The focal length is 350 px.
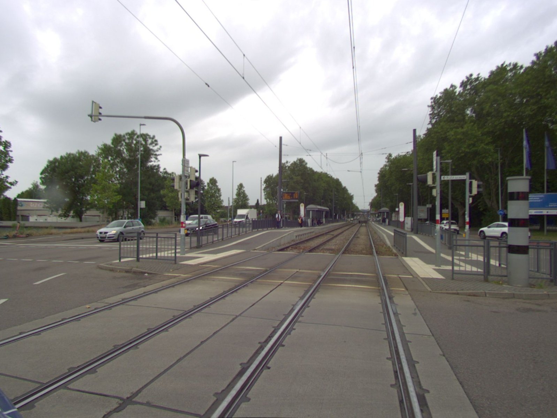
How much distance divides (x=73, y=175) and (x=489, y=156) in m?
60.0

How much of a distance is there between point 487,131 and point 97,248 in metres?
42.9

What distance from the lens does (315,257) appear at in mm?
13706

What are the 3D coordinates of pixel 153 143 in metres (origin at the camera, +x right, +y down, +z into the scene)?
(-21.82, -11.05, 59.12)

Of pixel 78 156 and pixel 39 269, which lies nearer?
pixel 39 269

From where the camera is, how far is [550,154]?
39.3 meters

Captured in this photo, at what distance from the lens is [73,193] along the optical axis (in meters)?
59.1

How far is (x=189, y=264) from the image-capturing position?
11061 mm

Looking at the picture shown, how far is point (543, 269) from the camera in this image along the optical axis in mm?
8695

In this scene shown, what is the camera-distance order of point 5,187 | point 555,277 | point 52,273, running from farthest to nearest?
point 5,187 → point 52,273 → point 555,277

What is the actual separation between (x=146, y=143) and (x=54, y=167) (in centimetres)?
1576

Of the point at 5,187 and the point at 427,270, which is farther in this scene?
the point at 5,187

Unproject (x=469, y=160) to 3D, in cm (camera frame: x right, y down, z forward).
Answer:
(2331, -579, 4414)

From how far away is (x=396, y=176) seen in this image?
67308mm

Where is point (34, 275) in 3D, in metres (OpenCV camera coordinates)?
(-6.53, 1.74, 8.93)

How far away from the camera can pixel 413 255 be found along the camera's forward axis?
15.3 meters

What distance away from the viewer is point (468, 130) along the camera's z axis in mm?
39952

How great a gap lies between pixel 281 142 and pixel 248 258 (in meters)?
21.0

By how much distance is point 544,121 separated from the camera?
141ft

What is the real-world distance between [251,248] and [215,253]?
2.41m

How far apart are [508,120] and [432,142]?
12.3 m

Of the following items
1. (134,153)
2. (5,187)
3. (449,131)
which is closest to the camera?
(5,187)
